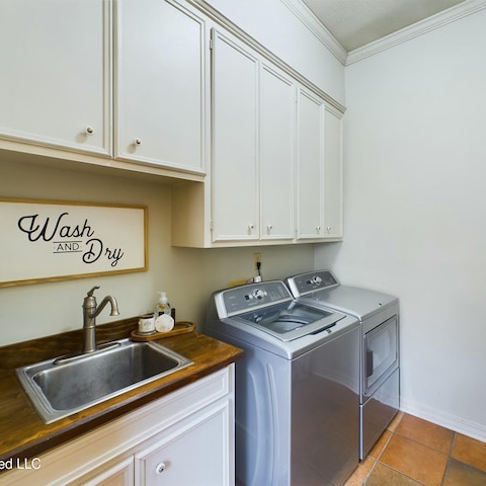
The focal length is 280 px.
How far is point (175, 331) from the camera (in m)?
1.342
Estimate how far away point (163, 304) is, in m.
1.396
